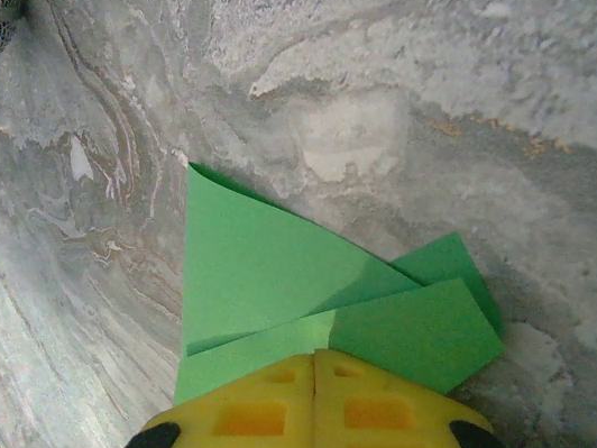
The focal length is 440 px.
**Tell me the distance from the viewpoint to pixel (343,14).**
7.2 centimeters

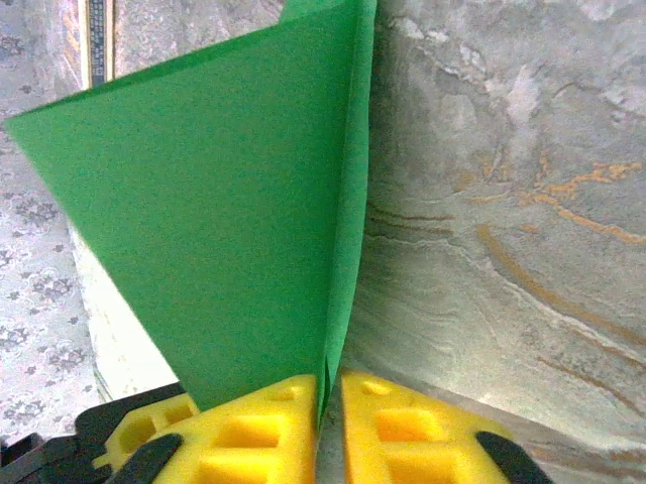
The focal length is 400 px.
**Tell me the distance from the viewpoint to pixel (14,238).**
55.4 centimeters

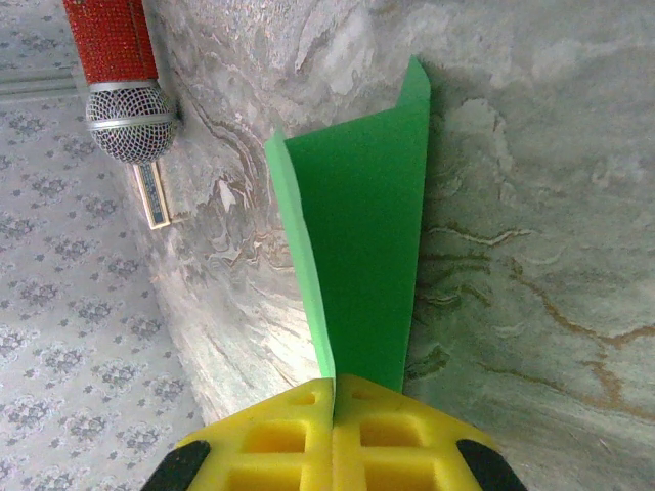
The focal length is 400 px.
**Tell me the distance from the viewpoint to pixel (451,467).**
5.6 centimeters

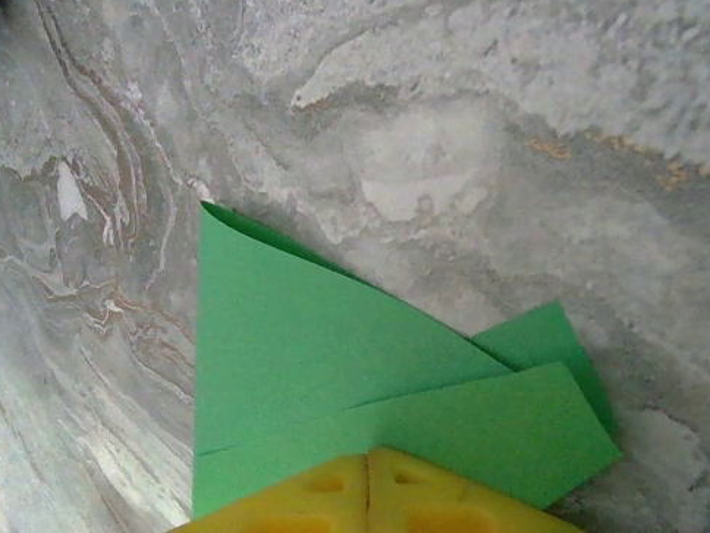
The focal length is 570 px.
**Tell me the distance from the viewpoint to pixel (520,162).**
6.7 centimeters

